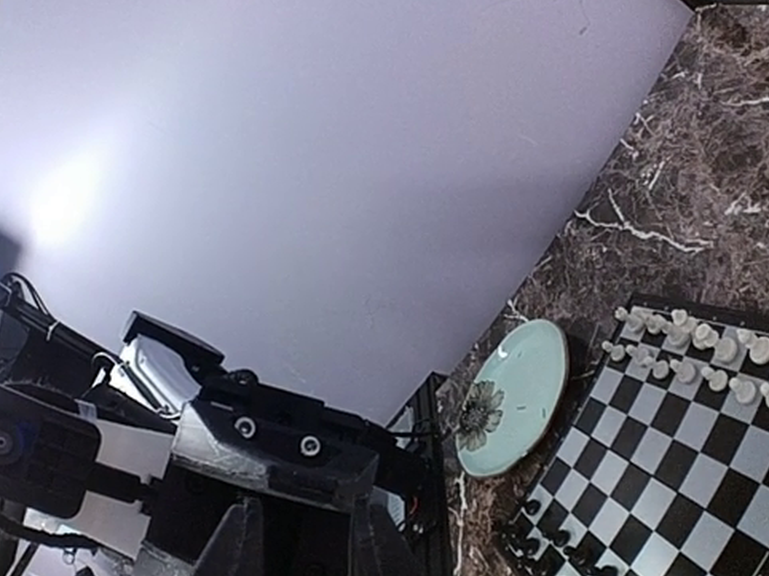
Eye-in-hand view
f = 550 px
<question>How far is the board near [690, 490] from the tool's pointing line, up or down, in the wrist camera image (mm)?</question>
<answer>188 mm down.</answer>
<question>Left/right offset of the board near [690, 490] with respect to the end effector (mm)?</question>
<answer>266 mm right.</answer>
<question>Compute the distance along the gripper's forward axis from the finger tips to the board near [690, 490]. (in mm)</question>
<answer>About 127 mm.</answer>
